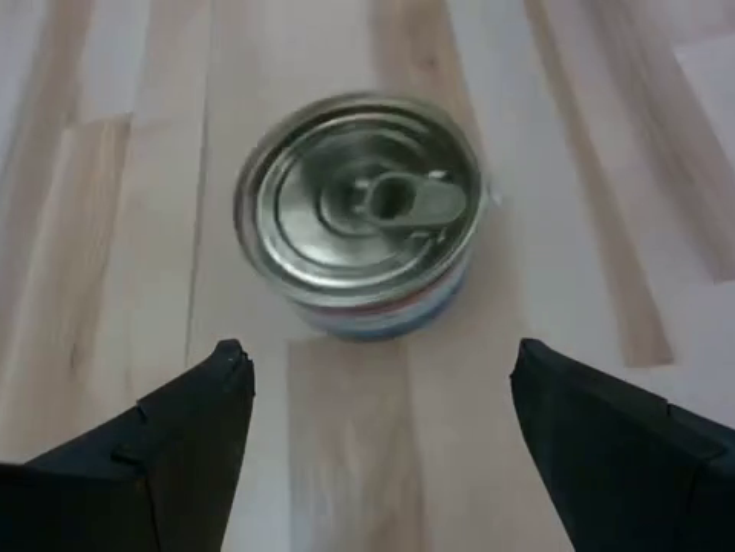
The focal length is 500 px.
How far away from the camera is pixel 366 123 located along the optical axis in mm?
181

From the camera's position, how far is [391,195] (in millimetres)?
173

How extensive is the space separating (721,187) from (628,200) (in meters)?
0.033

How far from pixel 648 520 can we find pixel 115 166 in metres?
0.266

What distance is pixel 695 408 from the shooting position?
0.163m

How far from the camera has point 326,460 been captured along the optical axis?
0.565 feet

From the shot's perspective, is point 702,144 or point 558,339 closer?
point 558,339

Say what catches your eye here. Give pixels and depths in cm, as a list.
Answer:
- tin (362, 207): 17.1 cm

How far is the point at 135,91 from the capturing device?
276 millimetres

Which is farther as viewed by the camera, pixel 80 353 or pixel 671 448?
pixel 80 353

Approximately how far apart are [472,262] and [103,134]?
0.694ft

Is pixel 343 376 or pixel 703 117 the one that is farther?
pixel 703 117

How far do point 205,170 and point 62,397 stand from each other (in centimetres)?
12.1

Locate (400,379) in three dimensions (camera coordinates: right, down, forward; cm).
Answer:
(1.2, 3.8, 18.1)

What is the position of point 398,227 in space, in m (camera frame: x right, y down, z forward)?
(0.010, -0.016, 0.165)

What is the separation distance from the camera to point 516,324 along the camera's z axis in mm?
183

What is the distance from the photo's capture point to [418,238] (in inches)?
6.43

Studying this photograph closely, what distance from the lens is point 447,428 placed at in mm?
171
